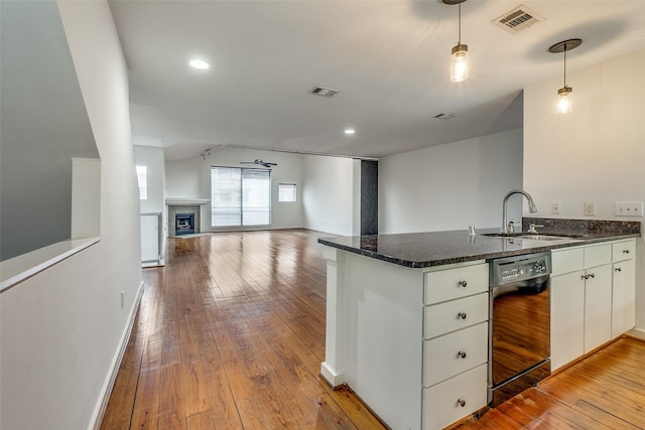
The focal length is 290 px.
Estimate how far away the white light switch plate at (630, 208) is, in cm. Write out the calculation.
Edge pixels: (614, 209), (643, 209)
Actual size ≈ 23.9 cm
Apparent size = 643 − 614 = 29 px
Distance from the camera = focal length × actual size ÷ apparent size = 290 × 23.9 ÷ 29 = 239.0 cm
